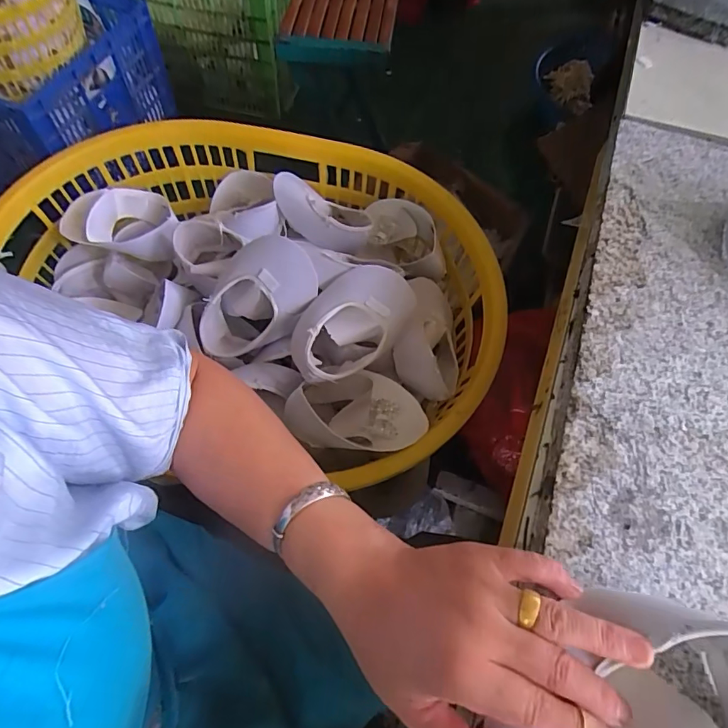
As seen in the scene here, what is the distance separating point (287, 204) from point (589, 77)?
1.32m

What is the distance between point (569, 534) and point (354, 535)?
0.427ft

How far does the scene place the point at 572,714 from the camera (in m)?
0.23

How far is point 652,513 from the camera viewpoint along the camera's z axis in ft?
0.96

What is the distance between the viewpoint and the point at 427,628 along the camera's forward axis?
0.24 metres

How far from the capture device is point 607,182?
1.422 feet

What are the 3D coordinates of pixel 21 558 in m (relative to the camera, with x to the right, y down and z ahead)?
(-0.135, 0.077, 0.186)

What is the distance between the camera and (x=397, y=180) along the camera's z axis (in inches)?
25.46

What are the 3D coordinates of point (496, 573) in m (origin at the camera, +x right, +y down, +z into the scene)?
(0.071, 0.113, 0.253)

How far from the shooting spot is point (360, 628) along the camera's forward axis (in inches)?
10.23

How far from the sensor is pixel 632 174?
43.6 centimetres

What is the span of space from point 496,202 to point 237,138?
765 mm

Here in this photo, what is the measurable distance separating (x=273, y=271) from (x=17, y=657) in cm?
40.1

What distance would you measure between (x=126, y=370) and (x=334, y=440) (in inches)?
8.97

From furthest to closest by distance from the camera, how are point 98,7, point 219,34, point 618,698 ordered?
1. point 219,34
2. point 98,7
3. point 618,698

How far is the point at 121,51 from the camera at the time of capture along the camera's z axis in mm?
1198

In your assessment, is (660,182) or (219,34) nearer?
(660,182)

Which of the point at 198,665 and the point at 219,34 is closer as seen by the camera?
the point at 198,665

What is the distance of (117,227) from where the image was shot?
2.160 ft

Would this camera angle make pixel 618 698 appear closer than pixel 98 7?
Yes

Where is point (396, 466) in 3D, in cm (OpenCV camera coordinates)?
(3.2, 10.2, 47.1)

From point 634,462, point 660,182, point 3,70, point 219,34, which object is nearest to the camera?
point 634,462

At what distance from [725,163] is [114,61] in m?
1.33
